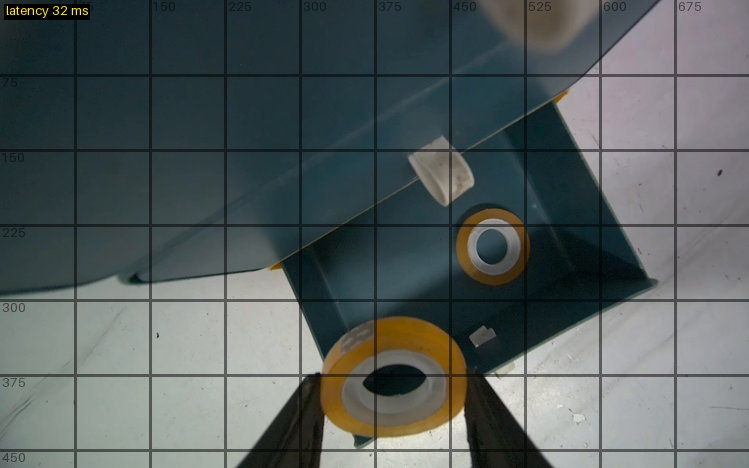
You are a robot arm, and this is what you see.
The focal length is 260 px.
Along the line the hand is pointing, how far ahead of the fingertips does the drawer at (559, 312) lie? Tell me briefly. 0.066 metres from the fingertips.
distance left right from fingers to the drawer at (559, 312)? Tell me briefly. Roughly 0.110 metres to the right for the drawer at (559, 312).
